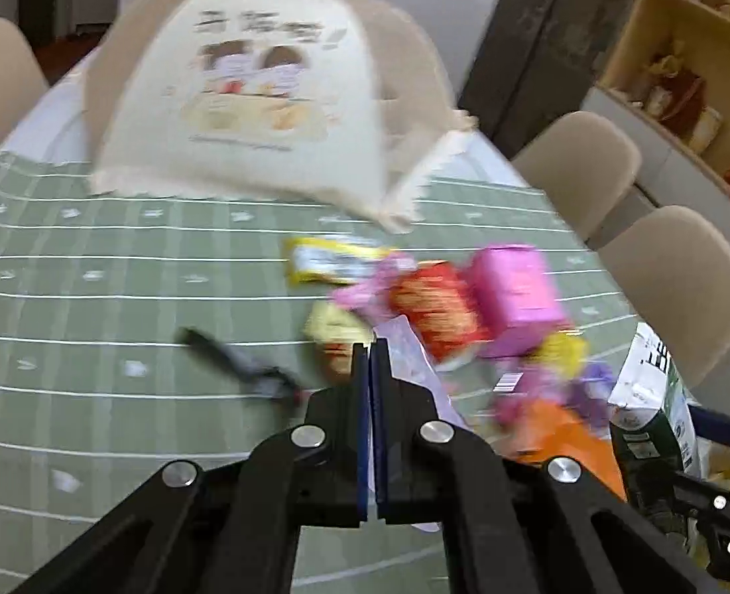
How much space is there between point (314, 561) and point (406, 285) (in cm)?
23.4

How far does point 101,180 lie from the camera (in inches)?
15.07

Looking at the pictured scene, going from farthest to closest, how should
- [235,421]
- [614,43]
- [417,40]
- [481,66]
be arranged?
[481,66], [614,43], [417,40], [235,421]

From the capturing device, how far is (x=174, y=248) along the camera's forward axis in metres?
0.363

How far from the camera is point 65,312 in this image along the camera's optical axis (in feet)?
0.909

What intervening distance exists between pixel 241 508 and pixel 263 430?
0.233m

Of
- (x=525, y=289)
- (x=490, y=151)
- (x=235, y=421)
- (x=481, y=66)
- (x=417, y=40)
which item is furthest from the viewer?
(x=481, y=66)

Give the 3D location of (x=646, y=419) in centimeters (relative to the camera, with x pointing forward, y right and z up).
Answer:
(14.2, 12.3, -5.7)

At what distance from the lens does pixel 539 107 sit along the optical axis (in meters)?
1.464

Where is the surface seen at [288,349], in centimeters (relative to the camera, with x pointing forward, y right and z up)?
(33.1, -6.3, -4.4)

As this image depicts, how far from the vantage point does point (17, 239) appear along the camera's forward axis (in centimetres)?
29.8

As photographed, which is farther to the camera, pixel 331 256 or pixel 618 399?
pixel 331 256

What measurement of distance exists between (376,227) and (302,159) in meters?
0.119

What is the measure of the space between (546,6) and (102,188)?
1.799 m

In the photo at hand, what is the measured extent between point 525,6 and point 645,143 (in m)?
0.937

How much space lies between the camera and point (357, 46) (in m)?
0.420

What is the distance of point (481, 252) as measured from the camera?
0.379 meters

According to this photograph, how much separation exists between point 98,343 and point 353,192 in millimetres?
323

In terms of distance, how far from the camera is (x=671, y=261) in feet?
2.443

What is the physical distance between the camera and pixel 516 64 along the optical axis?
152.9 cm

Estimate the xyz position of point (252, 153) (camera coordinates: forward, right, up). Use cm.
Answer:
(42.8, -12.7, 16.0)

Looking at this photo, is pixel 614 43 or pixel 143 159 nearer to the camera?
pixel 143 159

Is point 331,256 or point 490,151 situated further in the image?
point 490,151
